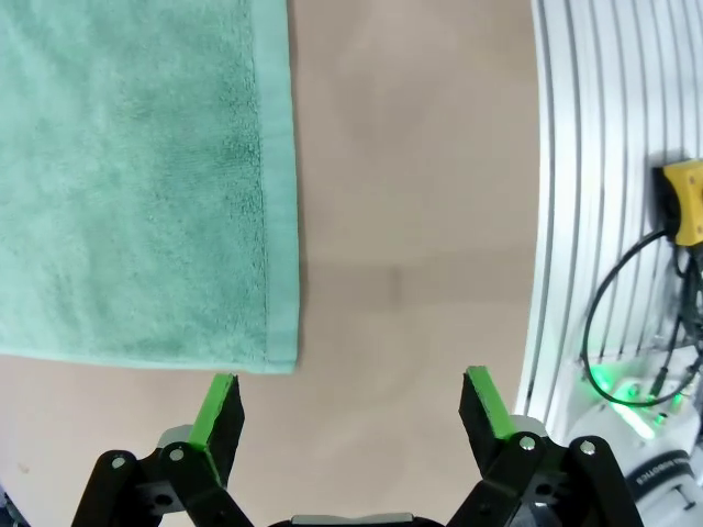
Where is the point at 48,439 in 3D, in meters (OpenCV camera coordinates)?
(-0.291, 0.163, 0.281)

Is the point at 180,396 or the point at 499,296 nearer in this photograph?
the point at 499,296

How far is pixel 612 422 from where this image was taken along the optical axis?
0.362 metres

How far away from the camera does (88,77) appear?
0.185 meters

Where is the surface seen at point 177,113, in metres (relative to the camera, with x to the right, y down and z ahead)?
(-0.095, -0.086, 0.194)

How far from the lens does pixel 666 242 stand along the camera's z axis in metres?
0.346

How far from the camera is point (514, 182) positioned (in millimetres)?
201

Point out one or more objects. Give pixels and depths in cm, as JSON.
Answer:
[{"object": "tan table", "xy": [417, 220], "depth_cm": 20.9}]

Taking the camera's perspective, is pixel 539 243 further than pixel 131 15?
Yes

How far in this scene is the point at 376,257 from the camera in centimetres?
21.6

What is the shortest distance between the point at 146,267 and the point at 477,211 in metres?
0.196

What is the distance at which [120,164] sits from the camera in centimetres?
20.3

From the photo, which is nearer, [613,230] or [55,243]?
[55,243]

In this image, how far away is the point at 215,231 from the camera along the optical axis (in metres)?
0.214

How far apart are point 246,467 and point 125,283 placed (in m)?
0.161

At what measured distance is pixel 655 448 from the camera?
298 millimetres

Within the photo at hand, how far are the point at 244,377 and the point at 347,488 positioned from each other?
122mm
